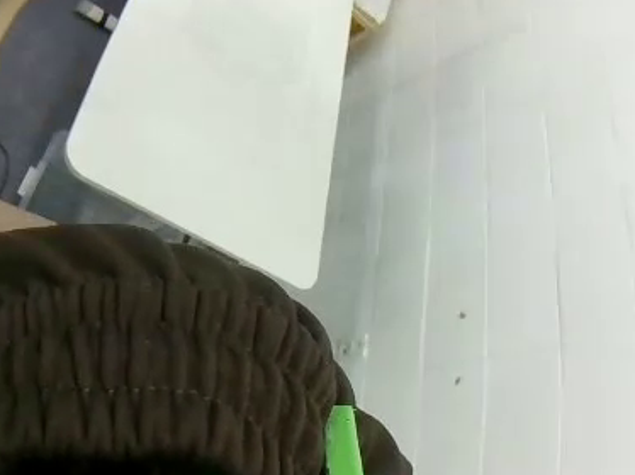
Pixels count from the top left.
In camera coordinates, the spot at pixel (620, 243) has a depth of 1.180 m.
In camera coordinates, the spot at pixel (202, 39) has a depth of 1.358 m.
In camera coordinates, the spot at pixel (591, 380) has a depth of 1.088 m.
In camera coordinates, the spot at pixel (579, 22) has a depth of 1.543 m.
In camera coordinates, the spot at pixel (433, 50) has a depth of 1.958 m.
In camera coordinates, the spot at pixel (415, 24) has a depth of 2.106 m.
